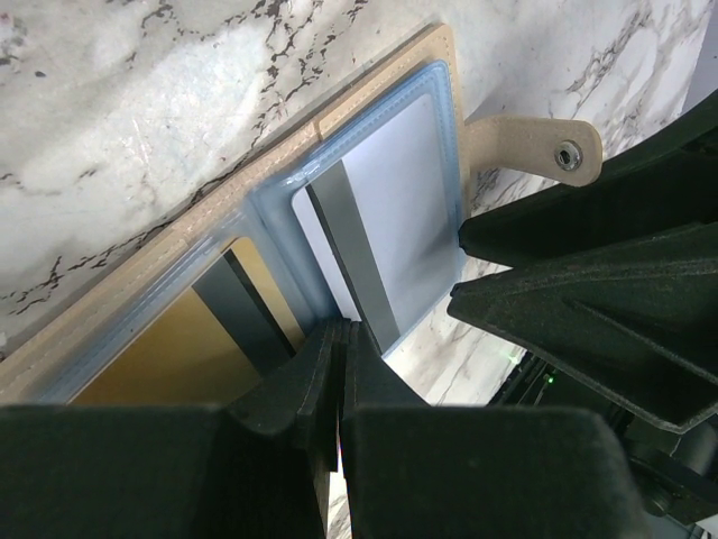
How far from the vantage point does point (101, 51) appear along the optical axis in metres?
0.077

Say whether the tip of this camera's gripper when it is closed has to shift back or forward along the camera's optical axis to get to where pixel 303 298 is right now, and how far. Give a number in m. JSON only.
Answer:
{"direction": "back", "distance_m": 0.021}

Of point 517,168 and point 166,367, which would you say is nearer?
point 166,367

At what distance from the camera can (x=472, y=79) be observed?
0.520 ft

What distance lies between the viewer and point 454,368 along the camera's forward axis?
259 millimetres

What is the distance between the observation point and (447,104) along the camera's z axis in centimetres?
13.6

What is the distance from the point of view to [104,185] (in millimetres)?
86

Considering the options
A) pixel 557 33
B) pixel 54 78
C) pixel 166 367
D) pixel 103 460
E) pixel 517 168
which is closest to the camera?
pixel 103 460

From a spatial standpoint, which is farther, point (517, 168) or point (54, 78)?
point (517, 168)

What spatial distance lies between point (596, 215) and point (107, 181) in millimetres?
153

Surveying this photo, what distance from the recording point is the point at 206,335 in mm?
107

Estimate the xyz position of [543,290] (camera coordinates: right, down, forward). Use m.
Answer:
(0.054, 0.005, 0.132)

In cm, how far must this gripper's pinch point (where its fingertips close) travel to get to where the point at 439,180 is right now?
6.1

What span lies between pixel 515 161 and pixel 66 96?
135 mm

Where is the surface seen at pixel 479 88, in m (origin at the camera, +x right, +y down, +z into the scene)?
(0.044, -0.070, 0.164)

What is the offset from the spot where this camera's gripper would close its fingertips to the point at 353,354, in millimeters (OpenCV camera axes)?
(5, 1, -41)

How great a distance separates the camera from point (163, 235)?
0.319 ft

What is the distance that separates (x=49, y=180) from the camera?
7.9 cm

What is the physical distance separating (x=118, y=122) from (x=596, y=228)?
0.507 ft

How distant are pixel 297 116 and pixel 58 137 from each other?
5.3cm

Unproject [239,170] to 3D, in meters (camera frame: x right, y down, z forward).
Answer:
(-0.030, -0.025, 0.106)

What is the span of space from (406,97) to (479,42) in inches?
2.03

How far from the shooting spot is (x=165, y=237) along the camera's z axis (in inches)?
3.82

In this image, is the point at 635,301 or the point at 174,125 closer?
the point at 174,125

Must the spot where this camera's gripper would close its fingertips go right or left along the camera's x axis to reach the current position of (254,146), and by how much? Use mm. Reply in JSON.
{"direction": "left", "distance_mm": 20}

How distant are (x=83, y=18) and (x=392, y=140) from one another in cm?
7.6

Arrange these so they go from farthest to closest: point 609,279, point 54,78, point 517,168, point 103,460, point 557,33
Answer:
point 557,33
point 517,168
point 609,279
point 54,78
point 103,460
